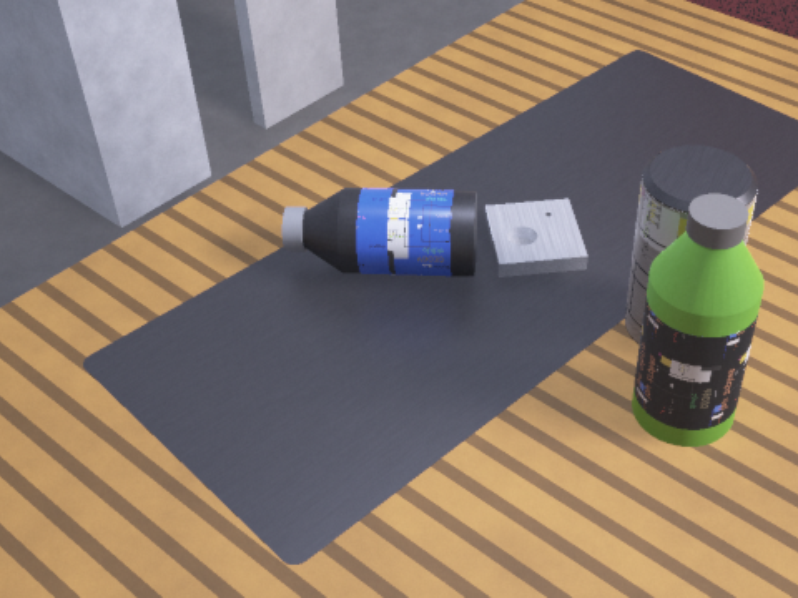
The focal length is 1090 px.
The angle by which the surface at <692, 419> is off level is 90 deg.
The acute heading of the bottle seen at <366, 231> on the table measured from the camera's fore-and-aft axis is 82 deg.
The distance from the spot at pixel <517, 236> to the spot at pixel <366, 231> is 4.7 inches.
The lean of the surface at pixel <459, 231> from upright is 41 deg.
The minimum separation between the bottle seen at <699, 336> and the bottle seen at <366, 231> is 5.2 inches.
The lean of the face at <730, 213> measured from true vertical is 90 deg.
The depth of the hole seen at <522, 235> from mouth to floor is 0.4 inches.
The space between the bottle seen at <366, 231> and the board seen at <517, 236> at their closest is 0.4 inches.
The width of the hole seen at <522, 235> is 0.8 inches.
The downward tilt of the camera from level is 42 deg.
